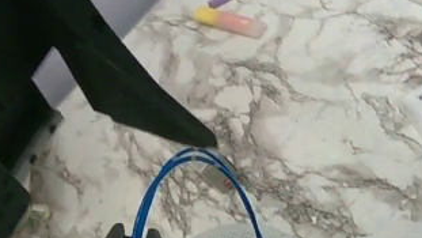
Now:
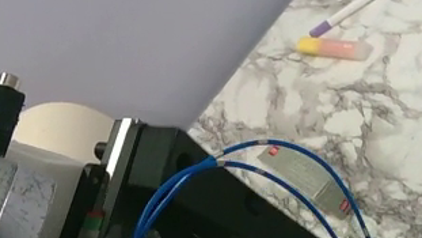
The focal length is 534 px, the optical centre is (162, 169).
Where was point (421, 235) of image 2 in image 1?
[296, 215]
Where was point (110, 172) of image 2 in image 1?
moved
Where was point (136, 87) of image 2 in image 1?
hidden
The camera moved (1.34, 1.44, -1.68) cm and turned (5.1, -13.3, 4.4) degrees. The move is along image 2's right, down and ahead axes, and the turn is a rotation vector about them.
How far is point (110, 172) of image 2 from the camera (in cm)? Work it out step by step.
Match in image 1: it moved, so can't triangulate
Estimated depth ≈ 16.2 cm
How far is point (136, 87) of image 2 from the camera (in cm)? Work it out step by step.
Match in image 1: hidden, so can't triangulate
Estimated depth ≈ 88.5 cm
